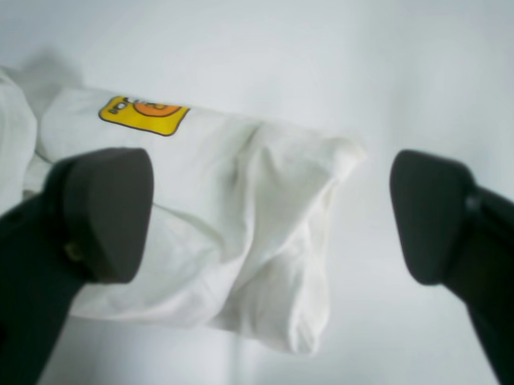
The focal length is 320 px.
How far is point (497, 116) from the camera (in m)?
0.288
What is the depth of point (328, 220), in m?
0.275
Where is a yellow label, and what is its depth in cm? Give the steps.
Pixel: (144, 115)
Edges: (101, 109), (180, 122)
Apparent size = √((180 − 101)² + (122 − 109)²) = 80 px
Actual size ≈ 7.9 cm
Distance = focal length × actual size / apparent size = 320 × 7.9 / 80 = 31.6 cm
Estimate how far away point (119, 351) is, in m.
0.263
